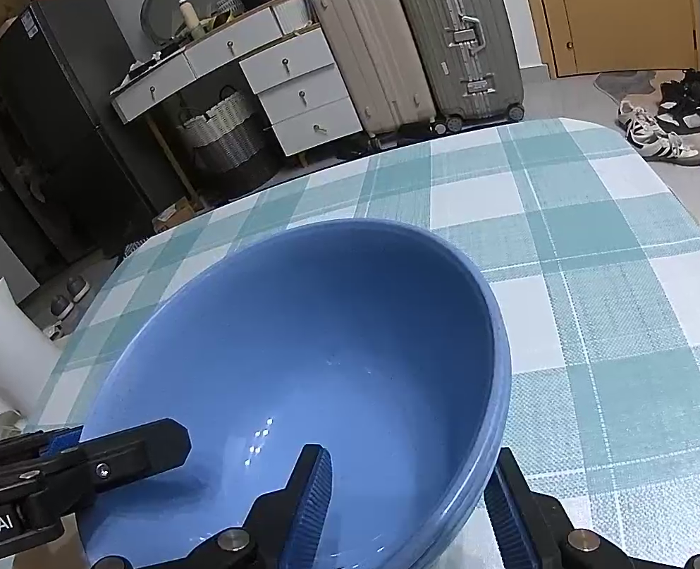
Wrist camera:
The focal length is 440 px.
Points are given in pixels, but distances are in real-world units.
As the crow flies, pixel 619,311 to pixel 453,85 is 1.67 metres.
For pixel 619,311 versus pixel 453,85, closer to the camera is pixel 619,311.
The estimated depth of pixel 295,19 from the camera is 1.54 metres.
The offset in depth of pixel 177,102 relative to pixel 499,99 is 0.30 metres.
